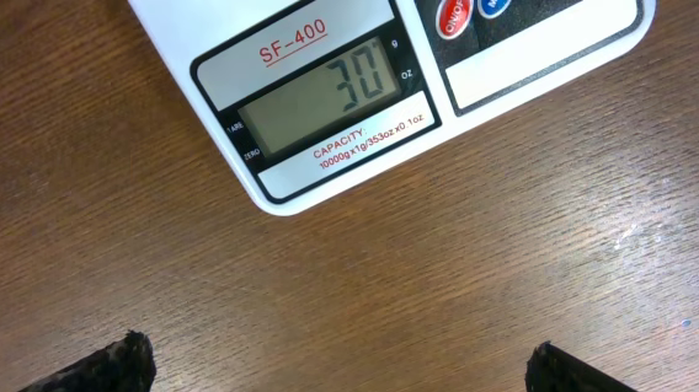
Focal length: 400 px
The lateral and vertical move bringing the gripper in line with the scale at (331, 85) is 5 mm left and 54 mm up.
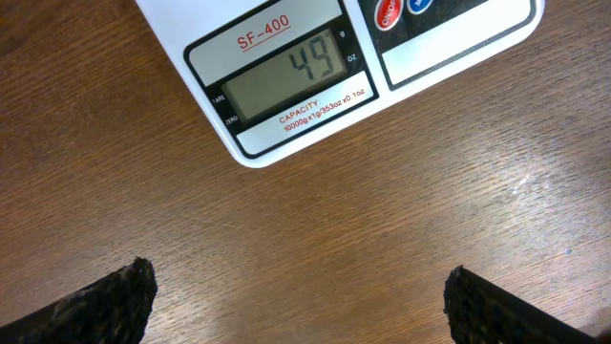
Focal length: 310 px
The lateral and vertical move bringing the gripper in line with the scale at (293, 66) is 5 mm left and 55 mm up.
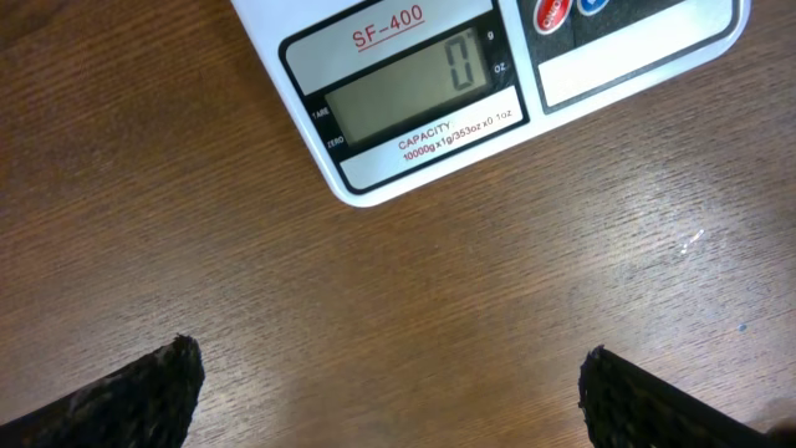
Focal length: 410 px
The lateral and vertical move bringing the gripper in line with the scale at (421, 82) is 8 mm right and 56 mm up.
